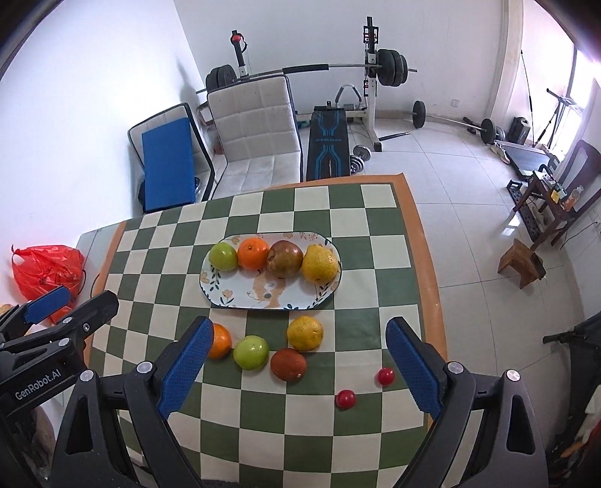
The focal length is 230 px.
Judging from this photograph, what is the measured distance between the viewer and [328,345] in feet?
1.210

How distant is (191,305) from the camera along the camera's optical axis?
0.440m

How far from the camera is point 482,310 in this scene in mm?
965

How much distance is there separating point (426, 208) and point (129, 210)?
1.798m

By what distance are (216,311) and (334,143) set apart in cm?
147.0

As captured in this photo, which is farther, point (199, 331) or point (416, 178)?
point (416, 178)

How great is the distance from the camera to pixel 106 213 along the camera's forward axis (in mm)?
825

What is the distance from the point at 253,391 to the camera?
34.3 centimetres

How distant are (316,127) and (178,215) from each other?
4.700 feet

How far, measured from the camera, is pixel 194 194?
101.2cm

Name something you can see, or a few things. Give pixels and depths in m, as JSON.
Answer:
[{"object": "oval plate", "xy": [240, 296], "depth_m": 0.426}, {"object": "reddish-brown fruit", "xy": [288, 364], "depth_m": 0.319}, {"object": "yellow-orange citrus", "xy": [305, 332], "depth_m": 0.338}, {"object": "yellow citrus", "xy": [319, 263], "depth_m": 0.371}, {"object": "dark reddish apple", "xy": [284, 258], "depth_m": 0.388}]

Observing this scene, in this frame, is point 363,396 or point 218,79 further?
point 218,79

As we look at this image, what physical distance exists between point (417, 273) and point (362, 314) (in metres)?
0.136

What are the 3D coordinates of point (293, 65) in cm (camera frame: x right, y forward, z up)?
(-4.4, 150.5, 163.6)

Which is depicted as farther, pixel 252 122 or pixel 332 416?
pixel 252 122

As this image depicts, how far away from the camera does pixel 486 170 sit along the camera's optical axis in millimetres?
1468

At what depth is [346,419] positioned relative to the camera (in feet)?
0.985

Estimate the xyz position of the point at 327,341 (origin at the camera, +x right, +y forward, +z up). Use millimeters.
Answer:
(50, 373, -149)
